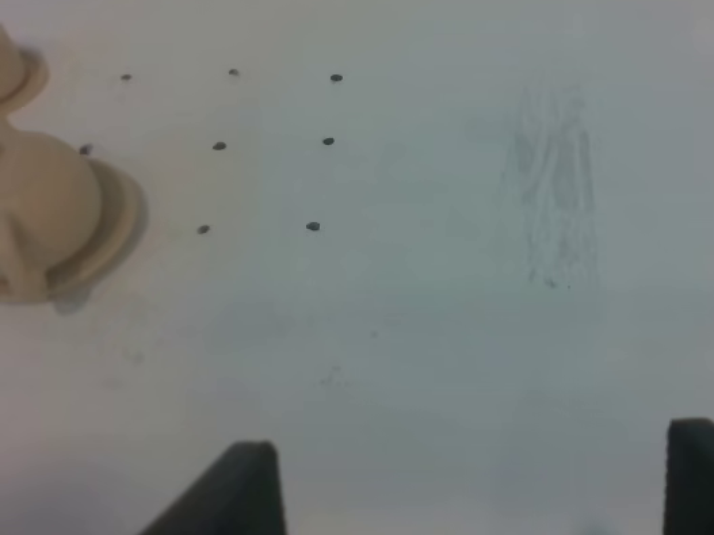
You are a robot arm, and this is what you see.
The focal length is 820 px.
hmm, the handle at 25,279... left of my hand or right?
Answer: left
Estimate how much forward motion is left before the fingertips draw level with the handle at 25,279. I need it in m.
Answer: 0.306
